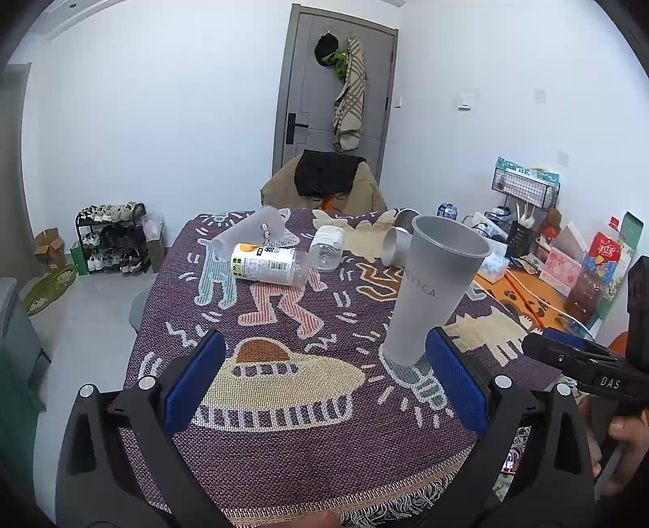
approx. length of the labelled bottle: 13 centimeters.
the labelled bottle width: 6 centimeters.
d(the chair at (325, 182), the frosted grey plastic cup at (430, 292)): 99 centimeters.
